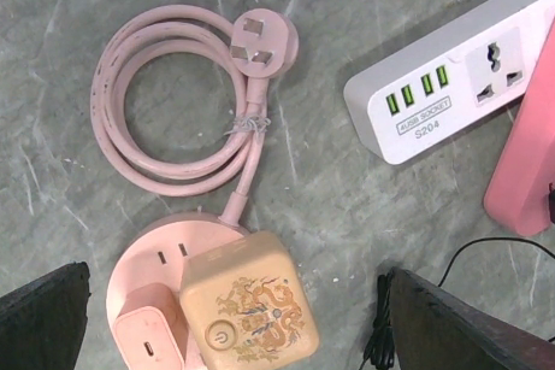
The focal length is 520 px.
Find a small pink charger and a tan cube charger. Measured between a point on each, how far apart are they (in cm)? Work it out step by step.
Small pink charger: pixel (153, 345), depth ≈ 26.0 cm
Tan cube charger: pixel (248, 310), depth ≈ 24.5 cm
Gap in the image plane ≈ 5.2 cm
Depth gap = 26.0 − 24.5 = 1.5 cm
Distance = √(gap in the image plane² + depth gap²) = √(5.2² + 1.5²) = 5.4 cm
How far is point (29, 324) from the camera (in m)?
0.111
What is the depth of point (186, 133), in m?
0.315
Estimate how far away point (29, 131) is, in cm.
30.6
